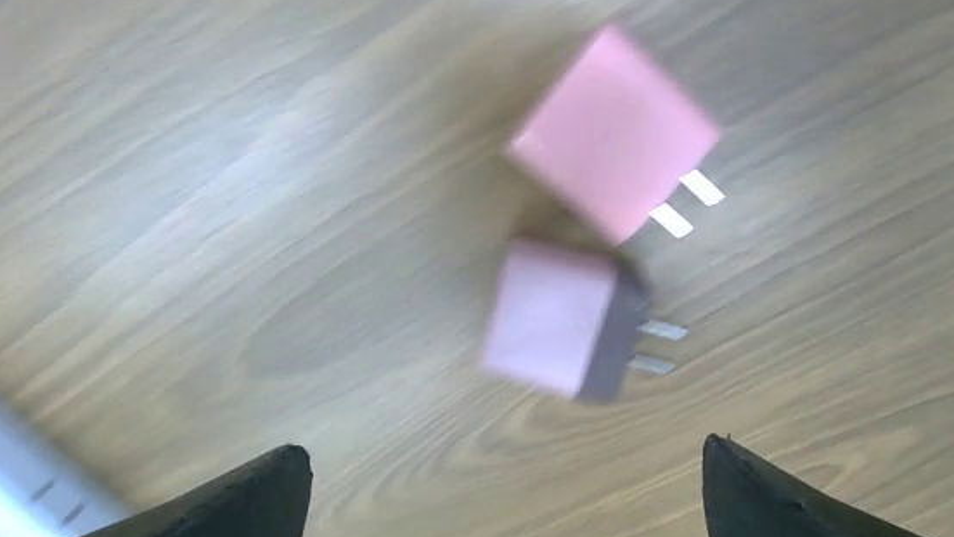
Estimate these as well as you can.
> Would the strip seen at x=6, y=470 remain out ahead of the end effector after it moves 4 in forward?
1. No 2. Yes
1
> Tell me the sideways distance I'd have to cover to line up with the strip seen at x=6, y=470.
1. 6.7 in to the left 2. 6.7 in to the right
1
